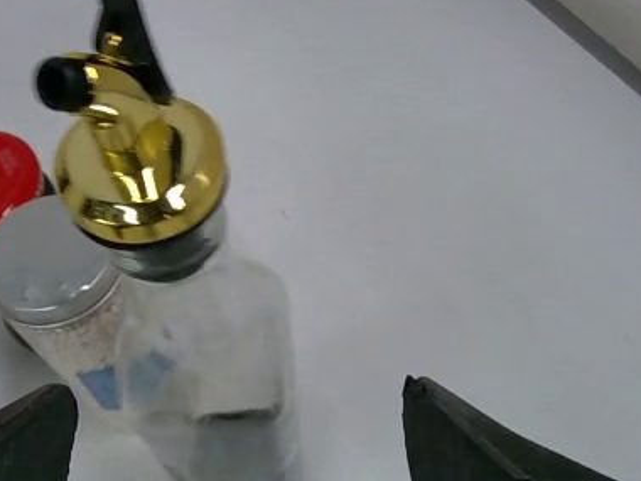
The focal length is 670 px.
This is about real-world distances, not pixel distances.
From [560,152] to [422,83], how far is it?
0.114 metres

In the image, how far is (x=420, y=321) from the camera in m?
0.410

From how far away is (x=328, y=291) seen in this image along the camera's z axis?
42.2 cm

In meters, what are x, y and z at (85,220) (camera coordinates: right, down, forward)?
(-0.047, -0.004, 0.132)

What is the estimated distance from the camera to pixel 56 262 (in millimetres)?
257

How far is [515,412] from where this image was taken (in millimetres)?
377

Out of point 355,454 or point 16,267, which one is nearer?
point 16,267

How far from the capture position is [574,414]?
0.377m

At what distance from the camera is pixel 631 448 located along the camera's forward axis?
0.366m

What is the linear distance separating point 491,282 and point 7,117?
38.0 cm

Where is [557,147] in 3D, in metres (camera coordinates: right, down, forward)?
(0.164, -0.063, 0.487)

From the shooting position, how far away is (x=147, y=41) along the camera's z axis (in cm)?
11.7

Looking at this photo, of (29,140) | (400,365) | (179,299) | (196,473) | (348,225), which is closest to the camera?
(179,299)

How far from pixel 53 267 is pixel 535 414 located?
270 millimetres

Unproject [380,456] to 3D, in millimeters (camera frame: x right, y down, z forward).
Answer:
(33, 119, 362)

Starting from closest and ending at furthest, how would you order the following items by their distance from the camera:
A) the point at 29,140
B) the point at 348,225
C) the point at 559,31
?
the point at 348,225 → the point at 29,140 → the point at 559,31

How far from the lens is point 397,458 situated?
362 mm

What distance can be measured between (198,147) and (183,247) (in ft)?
0.069

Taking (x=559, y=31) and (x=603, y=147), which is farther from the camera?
(x=559, y=31)

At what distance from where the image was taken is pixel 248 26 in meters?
0.565

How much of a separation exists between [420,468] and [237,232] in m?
0.327

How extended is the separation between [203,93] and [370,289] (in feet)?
0.696

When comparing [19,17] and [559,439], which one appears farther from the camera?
[19,17]
